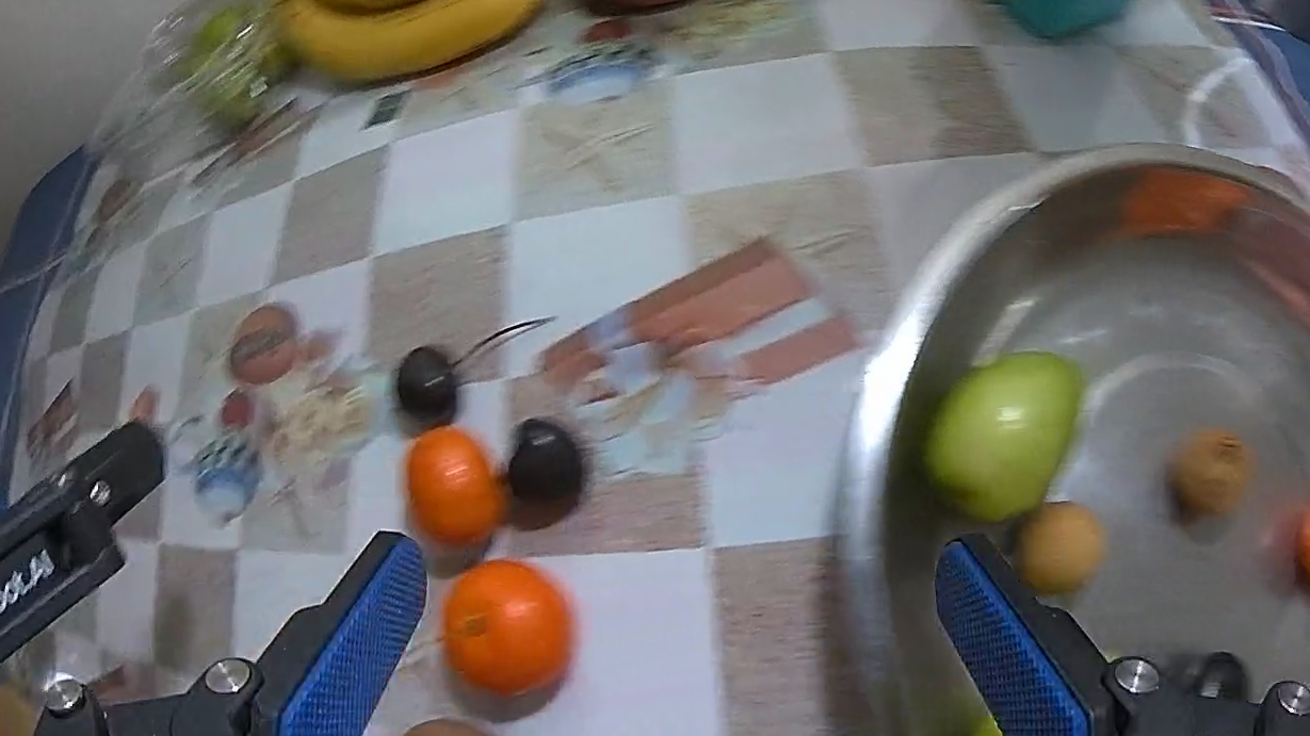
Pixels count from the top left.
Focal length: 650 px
If this photo were printed and then turned round through a full circle, which side would the steel bowl at x=1202, y=295 be on, left or right? right
Reading the image from its left edge, does the green pear-like fruit at x=1001, y=430 come later than the orange at x=504, y=612? yes
Which side edge of the image does the green pear-like fruit at x=1001, y=430 manage to be nearer to than the orange at x=504, y=612, right or left? right
